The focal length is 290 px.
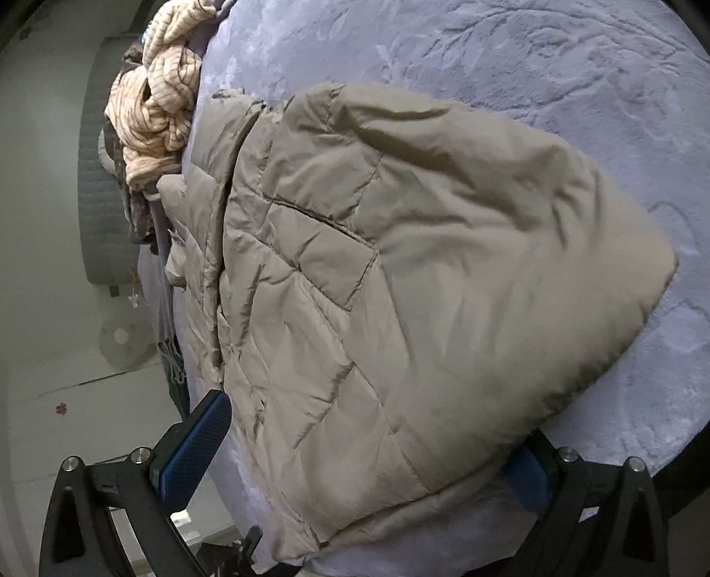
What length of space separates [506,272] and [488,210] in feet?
0.071

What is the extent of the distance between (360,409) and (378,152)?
0.381ft

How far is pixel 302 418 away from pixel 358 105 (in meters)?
0.184

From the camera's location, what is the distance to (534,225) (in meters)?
0.074

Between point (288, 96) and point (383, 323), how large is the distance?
0.747 feet

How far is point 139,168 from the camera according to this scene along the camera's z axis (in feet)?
1.680

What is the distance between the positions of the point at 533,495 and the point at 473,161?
10.8 centimetres

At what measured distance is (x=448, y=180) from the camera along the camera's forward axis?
9.5 cm

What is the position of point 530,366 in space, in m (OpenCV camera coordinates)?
(0.046, 0.020, 0.064)

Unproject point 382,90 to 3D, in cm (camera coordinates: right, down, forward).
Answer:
(1.3, -9.4, 11.5)

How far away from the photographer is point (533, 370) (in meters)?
0.064

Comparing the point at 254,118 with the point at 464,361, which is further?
the point at 254,118

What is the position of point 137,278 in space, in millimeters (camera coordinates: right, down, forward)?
(-1453, -91, 1550)

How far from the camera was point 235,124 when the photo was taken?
0.241 meters

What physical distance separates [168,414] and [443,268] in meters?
2.358

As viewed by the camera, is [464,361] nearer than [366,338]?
Yes

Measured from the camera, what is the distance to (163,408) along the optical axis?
1721 mm

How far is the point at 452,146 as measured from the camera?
9.0 centimetres

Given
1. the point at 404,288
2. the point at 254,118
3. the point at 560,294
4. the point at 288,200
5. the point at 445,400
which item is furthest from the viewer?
the point at 254,118

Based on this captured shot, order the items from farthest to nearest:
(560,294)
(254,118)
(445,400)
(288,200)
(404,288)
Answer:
(254,118), (288,200), (404,288), (445,400), (560,294)

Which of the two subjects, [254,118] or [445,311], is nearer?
[445,311]

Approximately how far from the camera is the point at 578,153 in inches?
2.48

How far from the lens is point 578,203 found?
6.2 centimetres
